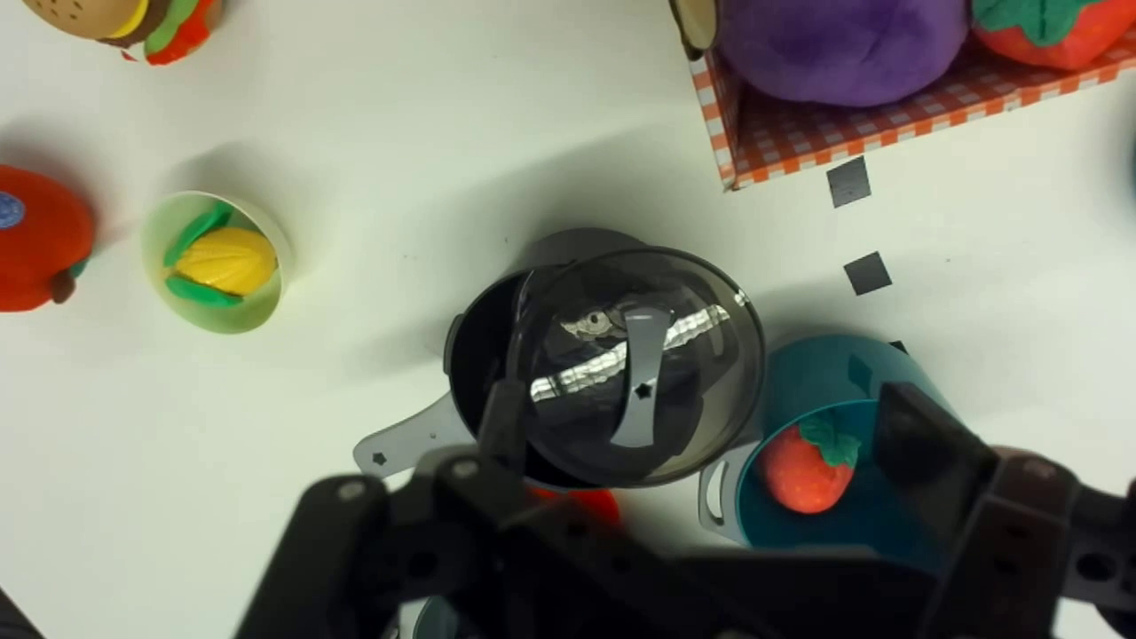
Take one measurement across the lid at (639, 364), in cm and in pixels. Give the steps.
Physical size ~ 10.4 cm
Opposite edges: (609, 253), (670, 480)
Size in pixels = sqrt((670 - 609)**2 + (480 - 253)**2) = 235 px
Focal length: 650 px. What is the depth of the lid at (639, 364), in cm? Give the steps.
Depth = focal length * physical size / size in pixels = 650 * 10.4 / 235 = 28.8 cm
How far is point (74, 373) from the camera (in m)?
0.440
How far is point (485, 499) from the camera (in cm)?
10.7
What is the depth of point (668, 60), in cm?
30.9
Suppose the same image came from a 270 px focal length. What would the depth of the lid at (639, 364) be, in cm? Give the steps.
Depth = focal length * physical size / size in pixels = 270 * 10.4 / 235 = 11.9 cm
